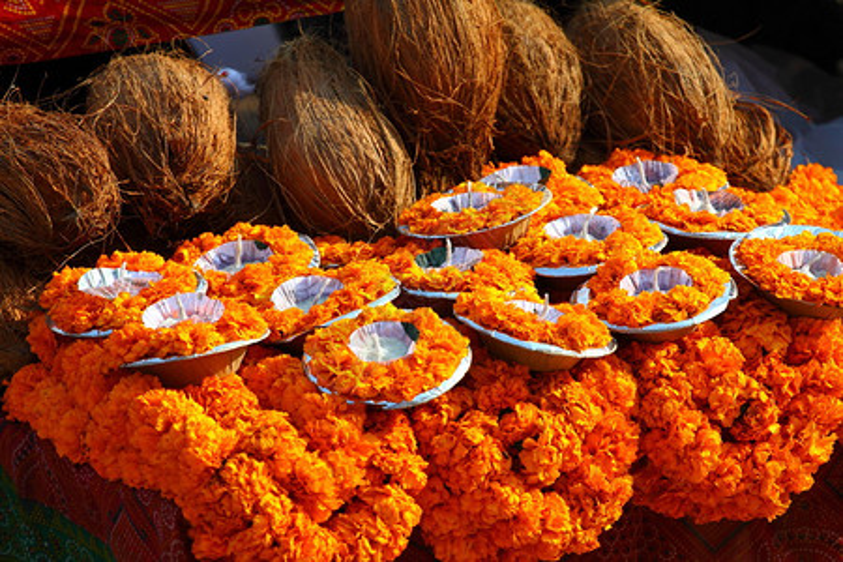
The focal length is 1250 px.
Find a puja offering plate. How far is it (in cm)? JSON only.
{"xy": [392, 351], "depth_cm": 74.8}
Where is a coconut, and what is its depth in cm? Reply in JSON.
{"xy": [332, 143], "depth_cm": 93.4}
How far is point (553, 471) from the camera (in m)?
0.732
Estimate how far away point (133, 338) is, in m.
0.744
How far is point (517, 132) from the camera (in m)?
1.059
